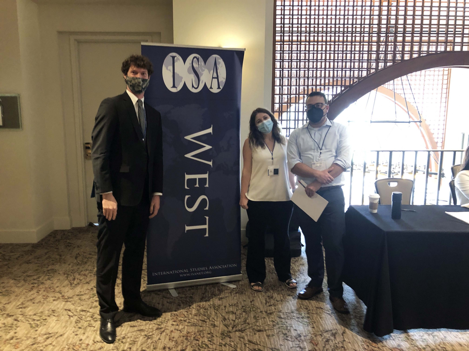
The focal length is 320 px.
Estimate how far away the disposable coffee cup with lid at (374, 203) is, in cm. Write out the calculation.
Edge pixels: (374, 193), (374, 213)
Actual size ≈ 12.9 cm
Apparent size = 213 - 193 = 20 px
Depth = focal length * actual size / apparent size = 320 * 12.9 / 20 = 206.4 cm
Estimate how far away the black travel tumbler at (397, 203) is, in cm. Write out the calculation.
Edge pixels: (396, 191), (395, 219)
Actual size ≈ 17.4 cm
Apparent size = sqrt((396 - 395)^2 + (219 - 191)^2) = 28 px
Depth = focal length * actual size / apparent size = 320 * 17.4 / 28 = 198.9 cm
